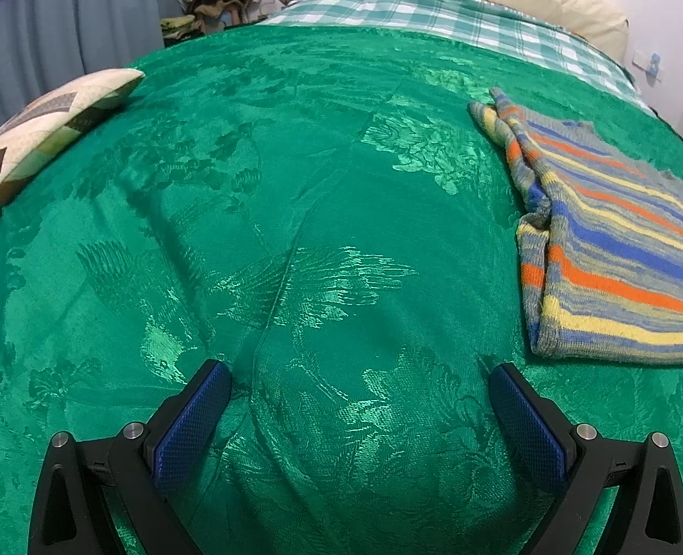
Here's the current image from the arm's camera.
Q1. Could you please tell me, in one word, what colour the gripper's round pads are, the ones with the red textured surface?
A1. Blue

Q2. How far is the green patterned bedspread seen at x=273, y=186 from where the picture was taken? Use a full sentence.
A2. Relative to the camera, the green patterned bedspread seen at x=273, y=186 sits at a depth of 15.8 cm.

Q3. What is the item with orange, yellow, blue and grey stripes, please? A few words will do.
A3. A folded striped knitted fabric

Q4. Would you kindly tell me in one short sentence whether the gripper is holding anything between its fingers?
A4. No, there is nothing held between the gripper's fingers.

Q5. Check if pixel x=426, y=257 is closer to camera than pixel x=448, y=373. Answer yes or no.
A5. No

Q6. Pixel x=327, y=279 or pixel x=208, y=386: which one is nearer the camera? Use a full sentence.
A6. Of pixel x=327, y=279 and pixel x=208, y=386, the camera is closer to pixel x=208, y=386.

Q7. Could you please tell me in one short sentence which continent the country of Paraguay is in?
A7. Paraguay is in South America.

